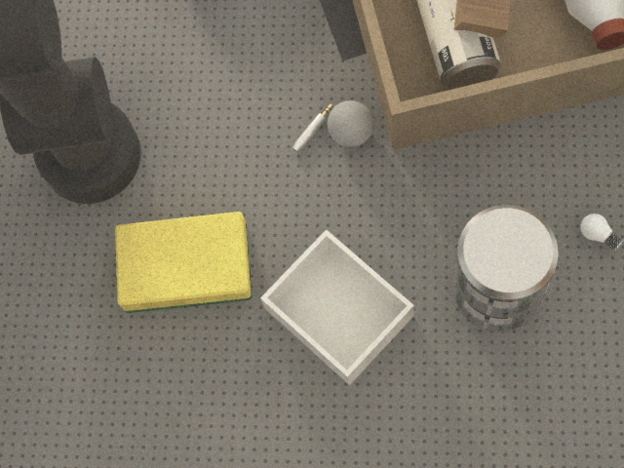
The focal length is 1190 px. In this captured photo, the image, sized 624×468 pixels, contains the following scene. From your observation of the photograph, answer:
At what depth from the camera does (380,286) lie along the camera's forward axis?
97.5 cm

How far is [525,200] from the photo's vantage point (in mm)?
1013

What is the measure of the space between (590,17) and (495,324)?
28.1 centimetres

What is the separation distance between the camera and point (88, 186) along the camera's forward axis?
1.011m

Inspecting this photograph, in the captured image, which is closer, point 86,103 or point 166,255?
point 86,103

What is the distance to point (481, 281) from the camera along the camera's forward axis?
881 mm

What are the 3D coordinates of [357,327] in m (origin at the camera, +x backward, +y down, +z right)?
(-0.987, 0.077, 0.038)

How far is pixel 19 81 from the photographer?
2.717 ft

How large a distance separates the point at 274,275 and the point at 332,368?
0.098 meters

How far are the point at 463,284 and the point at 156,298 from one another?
25.5 cm

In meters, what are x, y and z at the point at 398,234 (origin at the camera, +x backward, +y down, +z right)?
(-1.013, 0.000, 0.073)

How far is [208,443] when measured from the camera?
3.180ft

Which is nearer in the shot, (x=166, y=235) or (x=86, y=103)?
(x=86, y=103)

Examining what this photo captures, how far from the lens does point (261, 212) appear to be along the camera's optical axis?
1029 mm

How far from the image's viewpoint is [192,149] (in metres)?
1.052

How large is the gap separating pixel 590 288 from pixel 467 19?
24.5 centimetres

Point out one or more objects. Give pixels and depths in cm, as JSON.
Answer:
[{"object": "ball", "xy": [350, 123], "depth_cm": 100.7}, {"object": "plug", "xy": [311, 130], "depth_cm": 104.0}, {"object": "sponge", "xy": [182, 262], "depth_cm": 99.0}, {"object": "bulb", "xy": [600, 230], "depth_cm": 97.9}]
